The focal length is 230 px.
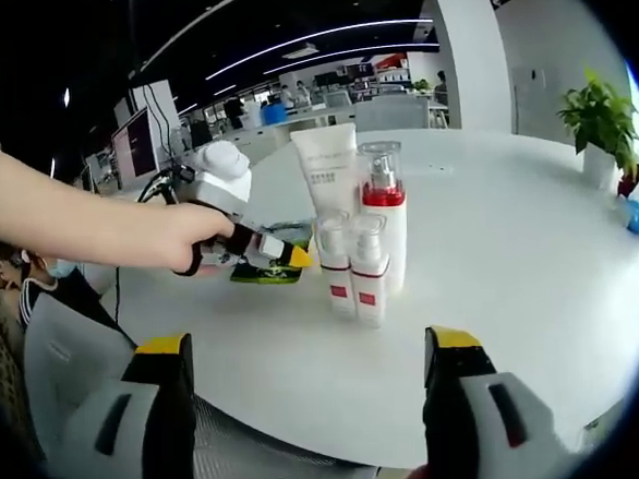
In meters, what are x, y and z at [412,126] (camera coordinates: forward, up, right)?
(1.012, 0.579, 0.490)

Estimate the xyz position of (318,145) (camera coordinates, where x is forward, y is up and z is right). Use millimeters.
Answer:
(190, 82, 0)

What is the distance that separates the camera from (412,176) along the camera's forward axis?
1.642 ft

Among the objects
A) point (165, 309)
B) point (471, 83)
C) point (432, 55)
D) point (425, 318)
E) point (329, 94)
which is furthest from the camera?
point (432, 55)

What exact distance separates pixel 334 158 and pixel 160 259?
0.17 meters

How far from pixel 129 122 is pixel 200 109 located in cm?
524.8

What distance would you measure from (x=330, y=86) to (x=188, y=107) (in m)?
3.44

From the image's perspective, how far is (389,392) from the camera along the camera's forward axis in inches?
6.33

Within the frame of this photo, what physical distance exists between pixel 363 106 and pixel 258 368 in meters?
1.30

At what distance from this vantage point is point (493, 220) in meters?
0.30

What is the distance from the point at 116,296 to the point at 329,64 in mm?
5654

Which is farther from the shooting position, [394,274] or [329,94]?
[329,94]

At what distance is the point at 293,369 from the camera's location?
0.20m

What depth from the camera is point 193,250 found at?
0.668 feet

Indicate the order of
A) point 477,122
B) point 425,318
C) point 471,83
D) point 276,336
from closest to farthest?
point 425,318 → point 276,336 → point 471,83 → point 477,122

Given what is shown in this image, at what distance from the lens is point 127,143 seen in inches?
20.45

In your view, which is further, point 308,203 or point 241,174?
point 308,203

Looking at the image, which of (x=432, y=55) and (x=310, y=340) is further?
(x=432, y=55)

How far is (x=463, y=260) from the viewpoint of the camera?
0.26m

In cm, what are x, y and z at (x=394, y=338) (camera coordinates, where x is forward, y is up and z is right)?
(20.5, -9.9, 7.5)

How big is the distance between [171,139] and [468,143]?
4.11 meters

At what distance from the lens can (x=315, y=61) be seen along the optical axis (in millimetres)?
4189

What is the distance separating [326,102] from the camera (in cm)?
301.1
